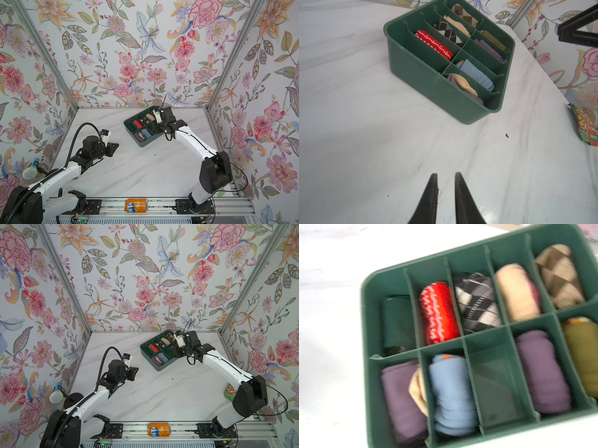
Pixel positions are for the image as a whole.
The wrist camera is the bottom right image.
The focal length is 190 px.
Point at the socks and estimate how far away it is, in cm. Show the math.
Location: (453, 394)
Edge pixels: (435, 397), (472, 393)
Size in the image = √((472 − 435)² + (397 − 393)²) = 37 px
Physical size ≈ 4.7 cm
Depth = focal length × physical size / size in the image = 190 × 4.7 / 37 = 24.1 cm
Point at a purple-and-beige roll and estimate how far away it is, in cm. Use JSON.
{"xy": [403, 403], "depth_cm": 24.0}
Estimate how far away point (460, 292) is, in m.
0.271
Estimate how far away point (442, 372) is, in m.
0.239
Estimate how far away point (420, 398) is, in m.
0.242
